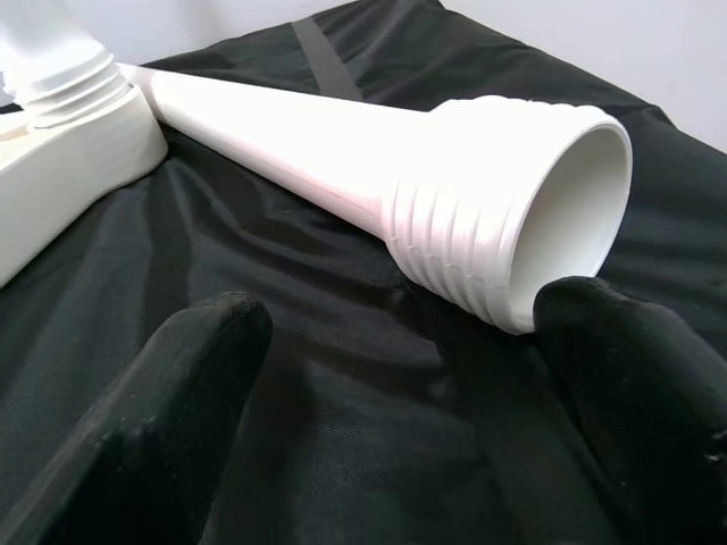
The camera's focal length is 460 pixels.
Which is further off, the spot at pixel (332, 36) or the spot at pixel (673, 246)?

spot at pixel (332, 36)

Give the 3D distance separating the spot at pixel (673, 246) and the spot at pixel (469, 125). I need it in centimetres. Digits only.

7.2

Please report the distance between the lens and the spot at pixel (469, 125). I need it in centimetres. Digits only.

9.8

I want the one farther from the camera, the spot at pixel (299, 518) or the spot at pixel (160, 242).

spot at pixel (160, 242)

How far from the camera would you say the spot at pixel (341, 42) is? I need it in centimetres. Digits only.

32.9

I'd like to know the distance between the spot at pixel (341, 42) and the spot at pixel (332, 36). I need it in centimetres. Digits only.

2.6

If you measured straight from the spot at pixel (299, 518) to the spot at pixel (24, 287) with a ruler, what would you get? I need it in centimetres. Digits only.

15.6

